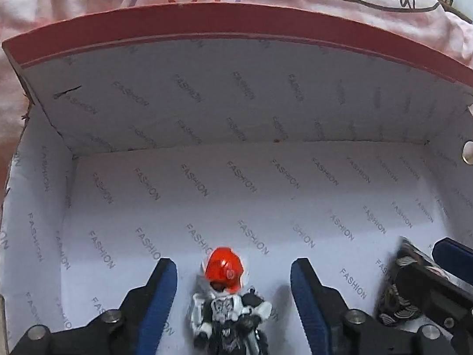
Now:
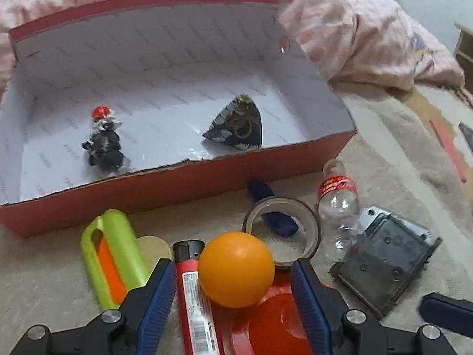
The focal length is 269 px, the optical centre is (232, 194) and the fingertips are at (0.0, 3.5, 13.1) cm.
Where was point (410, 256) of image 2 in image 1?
out of view
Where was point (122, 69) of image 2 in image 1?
[240, 133]
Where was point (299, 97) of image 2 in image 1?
[466, 231]
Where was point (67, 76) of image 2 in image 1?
[137, 134]
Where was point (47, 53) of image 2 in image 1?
[95, 92]
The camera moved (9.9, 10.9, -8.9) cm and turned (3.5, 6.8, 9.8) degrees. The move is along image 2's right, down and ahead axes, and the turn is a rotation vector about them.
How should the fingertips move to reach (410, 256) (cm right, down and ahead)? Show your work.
Same point in image 1: out of view, so can't triangulate
Depth ≈ 14.6 cm
Right of the camera ≈ 11.8 cm
Down from the camera ≈ 4.1 cm
Offset = (right, down, depth) − fingertips = (11.8, 4.1, 14.6) − (0.0, 3.5, 13.1) = (11.8, 0.6, 1.5) cm
Is that point where the fingertips would close? no
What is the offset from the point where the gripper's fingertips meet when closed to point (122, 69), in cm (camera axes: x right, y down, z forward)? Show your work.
Same point in image 1: (240, 133)
Lens distortion: too large to triangulate
Depth ≈ 24.8 cm
Right of the camera ≈ -11.8 cm
Down from the camera ≈ -13.4 cm
Offset = (right, down, depth) − fingertips = (-11.8, -13.4, 24.8) − (0.0, 3.5, 13.1) = (-11.8, -16.9, 11.7) cm
Is that point where the fingertips would close? no
